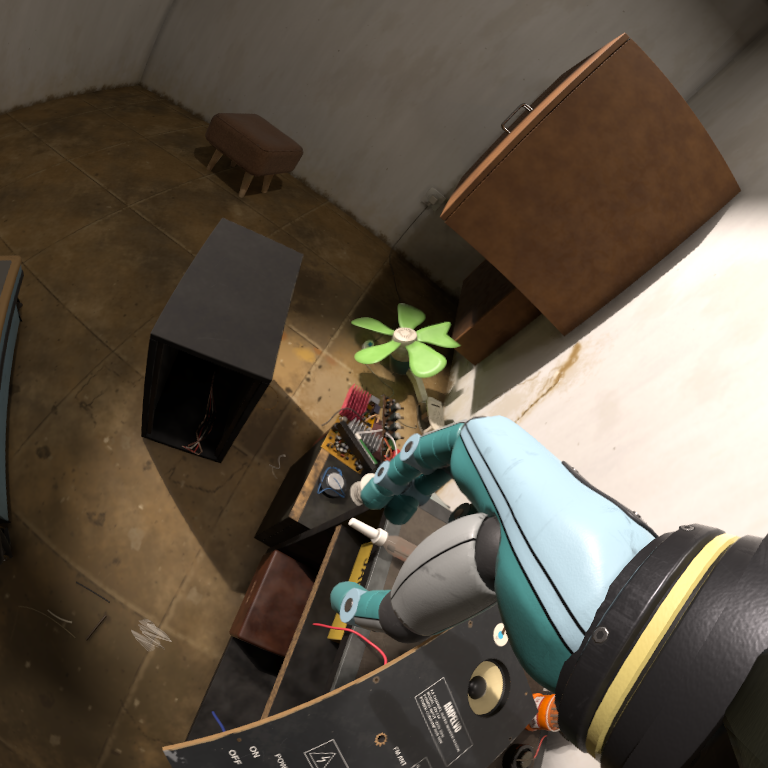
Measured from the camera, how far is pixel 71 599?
36.2 cm

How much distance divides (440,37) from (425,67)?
0.506 feet

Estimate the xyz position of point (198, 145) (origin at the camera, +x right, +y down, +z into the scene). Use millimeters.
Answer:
(-824, -1060, 1219)

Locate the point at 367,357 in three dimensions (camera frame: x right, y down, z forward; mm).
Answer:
(-46, -73, 999)

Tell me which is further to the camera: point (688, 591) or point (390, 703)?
point (390, 703)

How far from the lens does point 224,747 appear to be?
0.383 ft

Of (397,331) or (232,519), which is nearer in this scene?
(232,519)

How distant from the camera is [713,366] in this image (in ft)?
1.305

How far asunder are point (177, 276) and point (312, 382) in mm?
478

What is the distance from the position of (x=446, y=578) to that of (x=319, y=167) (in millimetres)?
1756

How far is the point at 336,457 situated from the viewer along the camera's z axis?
0.613 meters

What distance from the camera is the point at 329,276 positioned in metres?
1.231

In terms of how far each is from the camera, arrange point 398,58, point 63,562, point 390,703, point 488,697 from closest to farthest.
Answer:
point 390,703
point 488,697
point 63,562
point 398,58

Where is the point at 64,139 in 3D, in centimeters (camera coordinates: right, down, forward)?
(-123.0, -94.1, 76.9)

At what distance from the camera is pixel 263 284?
55.0cm

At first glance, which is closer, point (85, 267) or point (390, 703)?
point (390, 703)

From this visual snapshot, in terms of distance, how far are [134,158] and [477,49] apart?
4.543ft

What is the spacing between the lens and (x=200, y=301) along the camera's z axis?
0.458m

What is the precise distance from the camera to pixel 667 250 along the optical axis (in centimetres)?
60.6

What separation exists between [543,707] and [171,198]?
4.918 feet

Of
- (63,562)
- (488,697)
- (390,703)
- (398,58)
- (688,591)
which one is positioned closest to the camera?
(688,591)

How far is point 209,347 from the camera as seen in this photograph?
1.417ft

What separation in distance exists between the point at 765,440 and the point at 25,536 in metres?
1.105
